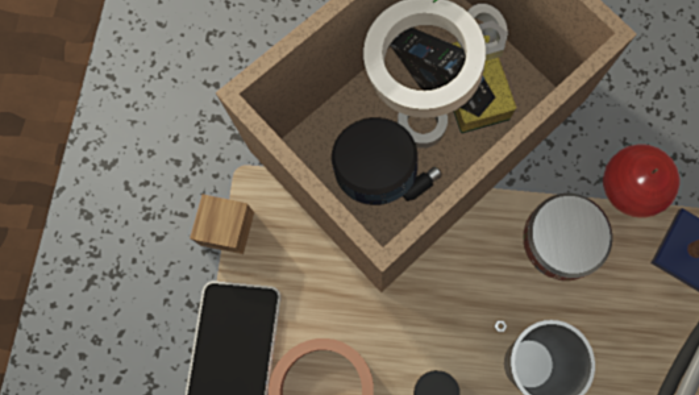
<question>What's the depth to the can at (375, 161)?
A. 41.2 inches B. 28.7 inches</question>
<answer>B. 28.7 inches</answer>
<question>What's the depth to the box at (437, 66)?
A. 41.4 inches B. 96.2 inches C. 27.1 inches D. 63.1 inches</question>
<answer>C. 27.1 inches</answer>
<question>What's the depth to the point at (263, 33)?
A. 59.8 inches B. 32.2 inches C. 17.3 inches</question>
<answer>B. 32.2 inches</answer>
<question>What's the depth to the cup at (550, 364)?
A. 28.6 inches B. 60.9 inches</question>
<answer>A. 28.6 inches</answer>
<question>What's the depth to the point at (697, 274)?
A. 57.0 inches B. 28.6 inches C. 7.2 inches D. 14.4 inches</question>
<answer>B. 28.6 inches</answer>
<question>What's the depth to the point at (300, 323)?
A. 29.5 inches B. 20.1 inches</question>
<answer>A. 29.5 inches</answer>
